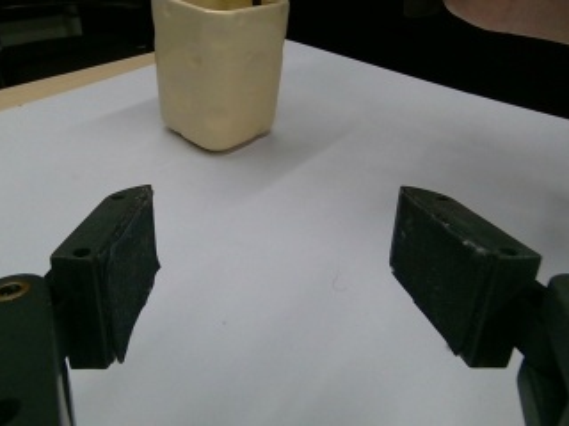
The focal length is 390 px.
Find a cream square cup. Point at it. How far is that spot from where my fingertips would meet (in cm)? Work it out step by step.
Where the fingertips would meet: pixel (283, 219), depth ≈ 11.2 cm
Cream square cup: pixel (219, 36), depth ≈ 25.2 cm
Ahead = object depth - fingertip depth = 25.2 - 11.2 = 14.0 cm
Right of the fingertips ≈ -2.9 cm
Down from the fingertips ≈ -11.8 cm
Straight-line distance = sqrt(ahead^2 + right^2 + down^2) = sqrt(14.0^2 + (-2.9)^2 + (-11.8)^2) = 18.5 cm
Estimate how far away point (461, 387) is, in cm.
17.7
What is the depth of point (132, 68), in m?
0.507
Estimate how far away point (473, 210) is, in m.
0.284
